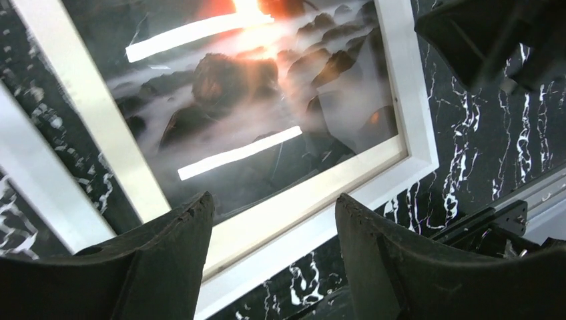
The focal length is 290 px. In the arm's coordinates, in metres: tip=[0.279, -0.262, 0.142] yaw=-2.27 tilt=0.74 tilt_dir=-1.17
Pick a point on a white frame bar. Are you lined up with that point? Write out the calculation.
White frame bar: pixel (32, 166)
Where the gripper would land if lowered vertically: (222, 153)
Gap right in the picture ≈ -0.134 m
Gap up in the picture ≈ 0.005 m (as if seen from straight overhead; perspective puts the point's pixel below the landing spot)
Picture right, in the arm's axes = (cos(yaw), sin(yaw)) = (cos(-2.27), sin(-2.27)) = (-0.644, -0.765)
Picture up, in the arm's axes = (-sin(yaw), cos(yaw)) = (0.765, -0.644)
Move = gap right * picture right + gap up * picture up = -0.134 * (-0.644, -0.765) + 0.005 * (0.765, -0.644) = (0.090, 0.099) m
Target = tip + move = (0.279, -0.262) + (0.090, 0.099) = (0.369, -0.163) m
Distance to move = sqrt(0.090^2 + 0.099^2) = 0.134 m
Lined up (within 0.02 m)? 0.134 >= 0.02, so no
